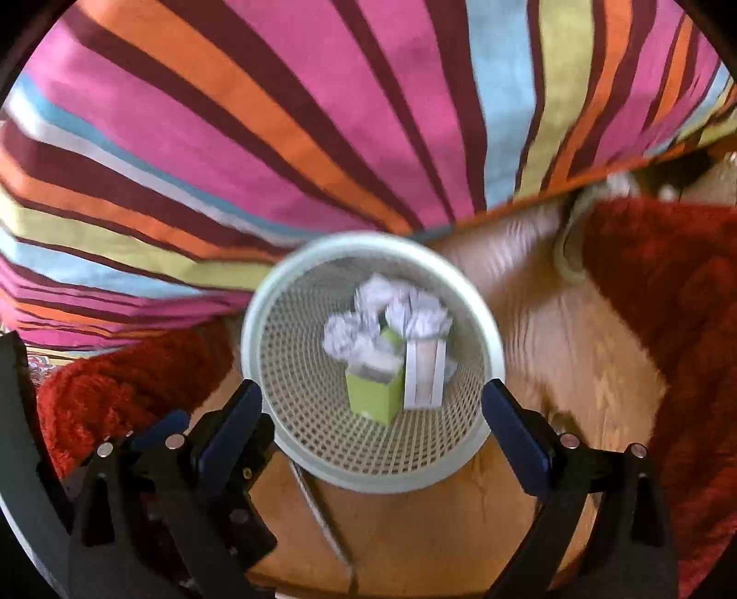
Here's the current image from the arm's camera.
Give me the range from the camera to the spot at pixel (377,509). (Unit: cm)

Maybe 49.6 cm.

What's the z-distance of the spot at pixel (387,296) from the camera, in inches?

Maybe 13.9 in.

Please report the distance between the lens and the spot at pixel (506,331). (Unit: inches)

Looks like 16.1 in.

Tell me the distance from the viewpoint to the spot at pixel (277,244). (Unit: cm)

Looks like 20.4 cm.

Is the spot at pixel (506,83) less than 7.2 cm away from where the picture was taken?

No

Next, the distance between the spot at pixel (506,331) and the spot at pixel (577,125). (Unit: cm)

Roughly 34.0 cm.

